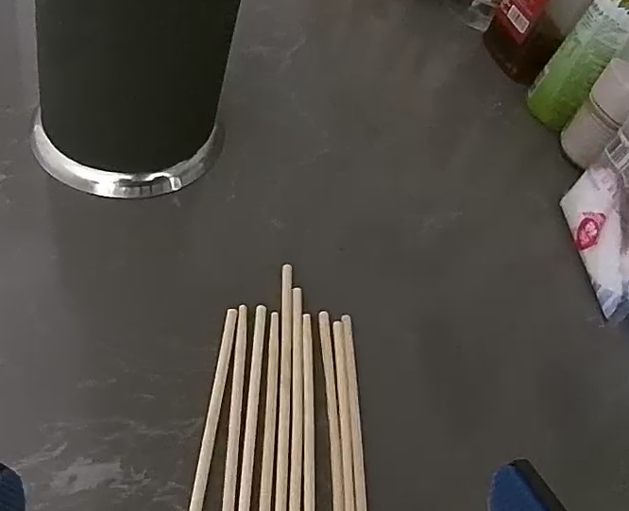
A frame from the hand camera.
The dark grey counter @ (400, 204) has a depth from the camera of 37.2 cm.
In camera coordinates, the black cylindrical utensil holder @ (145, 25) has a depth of 23.8 cm.
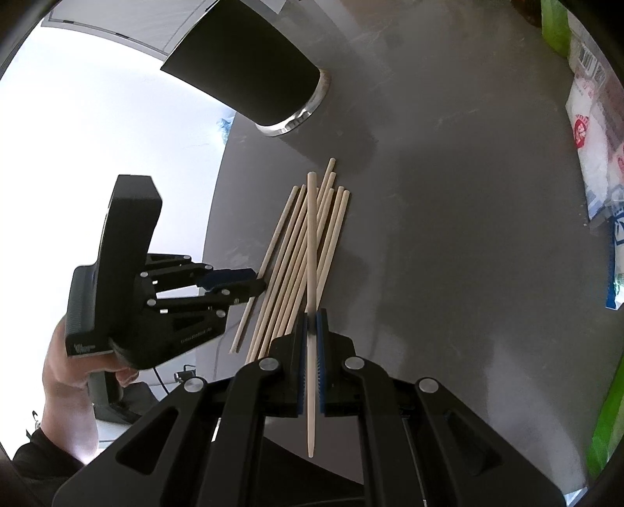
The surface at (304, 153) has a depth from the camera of 23.0 cm.
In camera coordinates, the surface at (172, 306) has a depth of 14.6 cm.
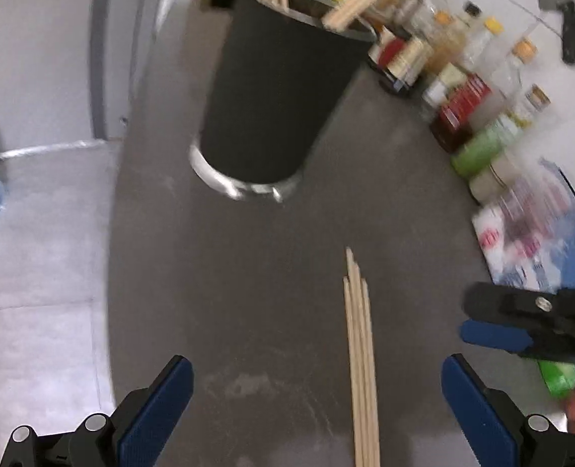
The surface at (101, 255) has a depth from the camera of 106.7 cm.
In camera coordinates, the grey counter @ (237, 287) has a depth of 22.8 cm.
